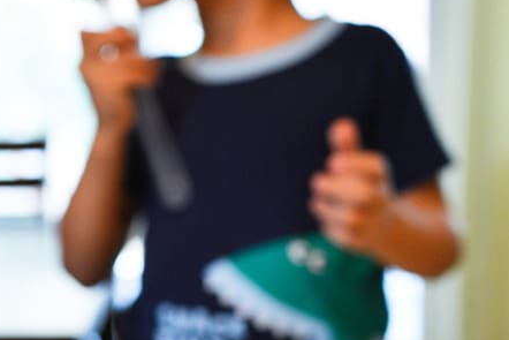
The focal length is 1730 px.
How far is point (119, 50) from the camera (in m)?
1.356
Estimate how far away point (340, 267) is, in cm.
139.6
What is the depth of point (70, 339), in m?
1.513
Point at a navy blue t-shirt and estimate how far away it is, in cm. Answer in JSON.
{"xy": [264, 203], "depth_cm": 137.9}
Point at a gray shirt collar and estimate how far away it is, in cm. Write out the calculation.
Location: (261, 58)
Edge pixels: (188, 76), (343, 28)
Apparent size = sqrt((343 - 188)**2 + (76 - 28)**2) = 162 px
Physical size ~ 13.0 cm
Distance from the camera = focal length * physical size / apparent size = 1730 * 13.0 / 162 = 138.8 cm
